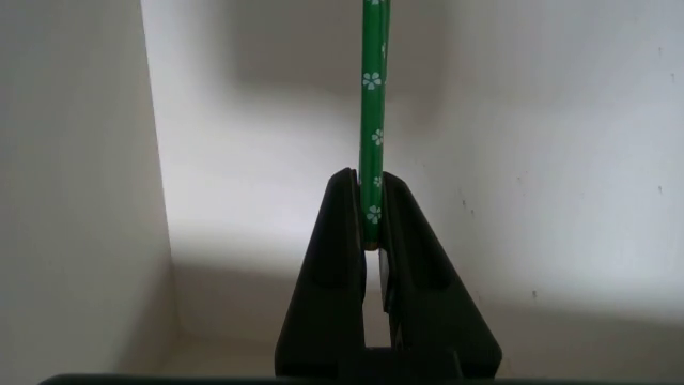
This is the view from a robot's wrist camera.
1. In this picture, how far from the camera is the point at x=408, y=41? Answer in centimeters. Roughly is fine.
16 cm
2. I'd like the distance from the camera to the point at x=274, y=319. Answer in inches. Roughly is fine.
9 in
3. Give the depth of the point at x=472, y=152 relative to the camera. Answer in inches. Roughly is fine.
7 in
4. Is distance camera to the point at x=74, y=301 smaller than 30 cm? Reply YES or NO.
YES
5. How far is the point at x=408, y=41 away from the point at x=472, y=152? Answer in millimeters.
64 mm
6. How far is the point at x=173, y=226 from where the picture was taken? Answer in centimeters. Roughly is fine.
20 cm
